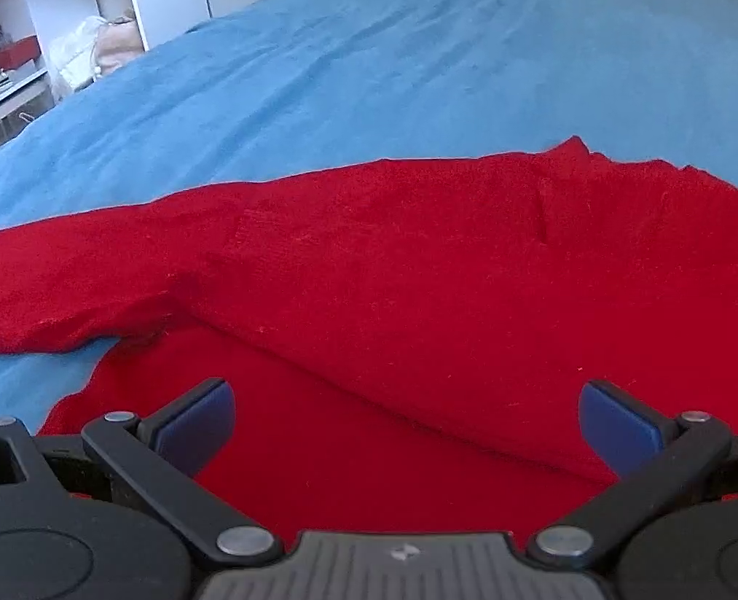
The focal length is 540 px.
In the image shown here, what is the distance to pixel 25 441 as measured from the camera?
77mm

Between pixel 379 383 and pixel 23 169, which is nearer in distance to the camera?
pixel 379 383

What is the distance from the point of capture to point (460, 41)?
0.57 m

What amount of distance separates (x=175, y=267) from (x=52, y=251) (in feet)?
0.36

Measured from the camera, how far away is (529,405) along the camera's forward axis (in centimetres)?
19.7

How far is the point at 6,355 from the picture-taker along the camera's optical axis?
264mm

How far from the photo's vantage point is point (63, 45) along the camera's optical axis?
954 mm

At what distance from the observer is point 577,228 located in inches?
11.38

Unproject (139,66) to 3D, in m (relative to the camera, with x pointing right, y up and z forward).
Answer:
(-0.301, 0.296, 0.613)

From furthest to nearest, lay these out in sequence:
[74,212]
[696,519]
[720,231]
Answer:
[74,212] > [720,231] > [696,519]

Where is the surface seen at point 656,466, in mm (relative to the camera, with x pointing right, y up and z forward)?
(44, -26, 73)

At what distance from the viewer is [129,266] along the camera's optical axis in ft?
1.01

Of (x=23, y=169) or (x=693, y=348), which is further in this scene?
(x=23, y=169)

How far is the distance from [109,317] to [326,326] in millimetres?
120

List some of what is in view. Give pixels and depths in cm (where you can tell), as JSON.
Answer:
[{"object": "red sweater", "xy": [468, 273], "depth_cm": 27.0}, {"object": "bed", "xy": [468, 47]}]

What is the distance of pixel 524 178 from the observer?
333 millimetres

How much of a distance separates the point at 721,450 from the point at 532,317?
16.5 cm
